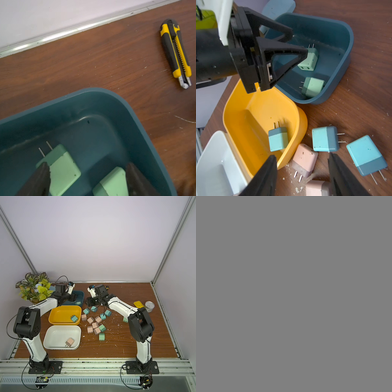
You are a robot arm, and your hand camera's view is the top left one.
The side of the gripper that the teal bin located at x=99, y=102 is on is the right.
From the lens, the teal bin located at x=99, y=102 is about 180mm away.
